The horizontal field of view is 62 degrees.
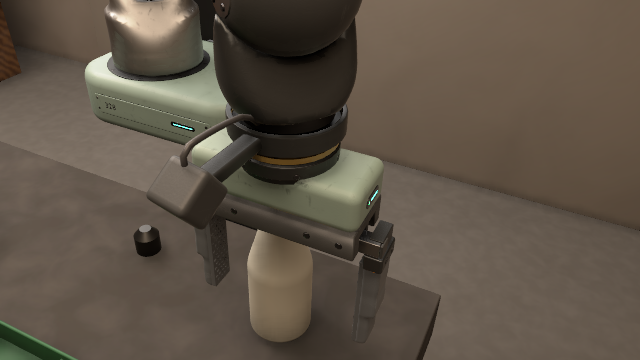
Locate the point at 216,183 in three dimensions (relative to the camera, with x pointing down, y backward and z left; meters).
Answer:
(0.002, -0.243, 0.047)

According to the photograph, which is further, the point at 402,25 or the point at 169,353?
the point at 402,25

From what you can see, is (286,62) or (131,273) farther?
(131,273)

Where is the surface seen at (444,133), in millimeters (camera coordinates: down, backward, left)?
(-175, -2007, -468)

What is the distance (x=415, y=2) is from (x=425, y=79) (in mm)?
274

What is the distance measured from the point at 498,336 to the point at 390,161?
2.927ft

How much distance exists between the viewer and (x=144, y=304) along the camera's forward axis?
50.9 cm

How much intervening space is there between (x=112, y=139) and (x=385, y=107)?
1.148 meters

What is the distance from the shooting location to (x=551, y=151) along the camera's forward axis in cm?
186.4

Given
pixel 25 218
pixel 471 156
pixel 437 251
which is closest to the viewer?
pixel 25 218

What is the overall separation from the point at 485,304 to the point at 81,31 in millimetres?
2394

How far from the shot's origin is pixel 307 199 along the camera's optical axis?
30.1cm

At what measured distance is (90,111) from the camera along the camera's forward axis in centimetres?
244.3

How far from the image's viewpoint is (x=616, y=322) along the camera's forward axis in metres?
1.526

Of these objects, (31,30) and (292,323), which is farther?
(31,30)

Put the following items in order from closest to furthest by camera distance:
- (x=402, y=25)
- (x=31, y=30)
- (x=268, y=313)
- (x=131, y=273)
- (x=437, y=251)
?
1. (x=268, y=313)
2. (x=131, y=273)
3. (x=437, y=251)
4. (x=402, y=25)
5. (x=31, y=30)

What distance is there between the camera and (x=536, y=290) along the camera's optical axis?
1.618m

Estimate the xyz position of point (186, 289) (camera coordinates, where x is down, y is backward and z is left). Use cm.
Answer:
(10.8, -52.7, 13.2)

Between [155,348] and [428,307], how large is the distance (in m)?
0.256

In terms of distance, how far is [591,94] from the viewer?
1712mm

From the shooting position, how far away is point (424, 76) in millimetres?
1925

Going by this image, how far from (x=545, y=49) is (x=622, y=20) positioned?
22.2 cm

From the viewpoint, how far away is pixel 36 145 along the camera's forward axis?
2189 mm
